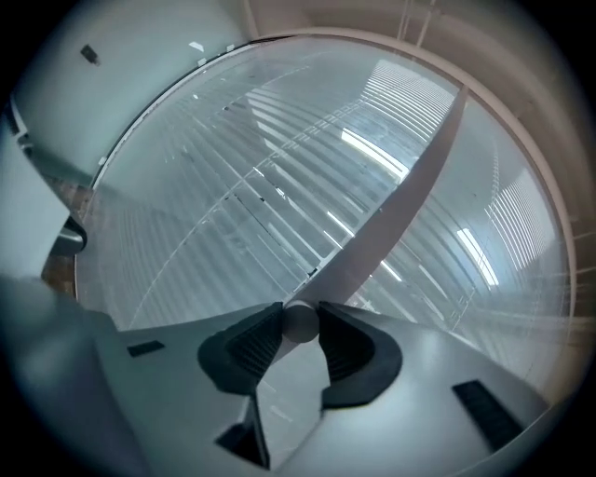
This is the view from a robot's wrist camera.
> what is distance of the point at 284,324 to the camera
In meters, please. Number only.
0.101
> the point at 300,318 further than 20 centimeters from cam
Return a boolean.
False
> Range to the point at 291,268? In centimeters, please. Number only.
15.3
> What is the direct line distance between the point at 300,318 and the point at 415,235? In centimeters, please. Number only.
15.9
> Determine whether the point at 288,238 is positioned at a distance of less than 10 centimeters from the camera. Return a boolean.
False
